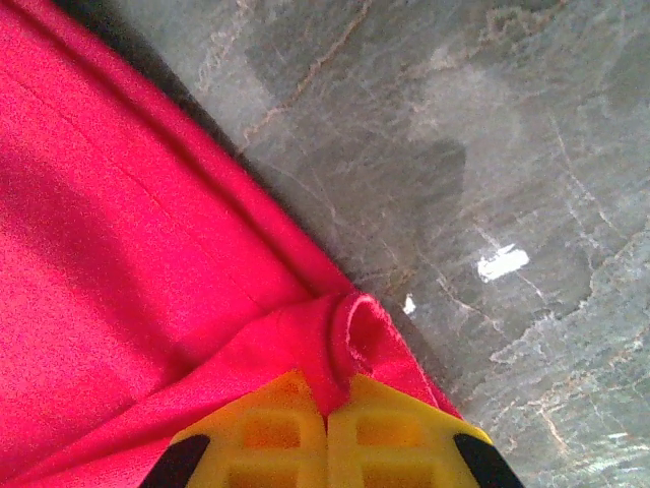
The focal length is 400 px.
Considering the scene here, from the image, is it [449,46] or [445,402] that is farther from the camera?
[445,402]

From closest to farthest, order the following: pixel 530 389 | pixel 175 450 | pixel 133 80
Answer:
pixel 175 450 → pixel 133 80 → pixel 530 389

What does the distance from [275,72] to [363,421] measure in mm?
68

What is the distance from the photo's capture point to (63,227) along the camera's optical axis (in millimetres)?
99

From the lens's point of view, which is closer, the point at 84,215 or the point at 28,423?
the point at 84,215

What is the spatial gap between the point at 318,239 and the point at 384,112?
0.106 feet

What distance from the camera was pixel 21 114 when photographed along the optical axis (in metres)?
0.086

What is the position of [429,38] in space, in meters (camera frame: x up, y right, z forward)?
(0.038, 0.019, 0.075)

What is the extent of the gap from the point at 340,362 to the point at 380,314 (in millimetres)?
21

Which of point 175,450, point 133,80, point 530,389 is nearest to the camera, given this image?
point 175,450

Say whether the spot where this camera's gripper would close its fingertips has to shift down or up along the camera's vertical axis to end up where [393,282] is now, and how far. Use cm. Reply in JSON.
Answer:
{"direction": "up", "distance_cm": 2.5}

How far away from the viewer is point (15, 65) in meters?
0.081

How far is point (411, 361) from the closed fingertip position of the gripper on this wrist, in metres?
0.023

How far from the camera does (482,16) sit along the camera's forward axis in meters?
0.073

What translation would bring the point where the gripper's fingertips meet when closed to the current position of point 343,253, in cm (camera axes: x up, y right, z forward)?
(3.2, 0.3, 0.2)

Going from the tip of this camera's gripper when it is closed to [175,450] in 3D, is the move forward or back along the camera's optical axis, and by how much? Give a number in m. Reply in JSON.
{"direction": "back", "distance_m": 0.033}

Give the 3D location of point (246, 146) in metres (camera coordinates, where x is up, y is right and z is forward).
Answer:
(0.020, -0.018, 0.086)

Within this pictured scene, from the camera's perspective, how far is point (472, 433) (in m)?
0.064

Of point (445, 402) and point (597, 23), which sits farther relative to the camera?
point (445, 402)

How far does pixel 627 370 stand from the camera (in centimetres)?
10.6

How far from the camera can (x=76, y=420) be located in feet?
0.412

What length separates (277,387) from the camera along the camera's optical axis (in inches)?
3.17

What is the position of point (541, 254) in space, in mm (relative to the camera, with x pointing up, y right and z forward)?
(-3, 50, 93)

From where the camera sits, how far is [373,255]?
95 millimetres

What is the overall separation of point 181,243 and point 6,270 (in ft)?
0.165

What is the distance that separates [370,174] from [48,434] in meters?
0.134
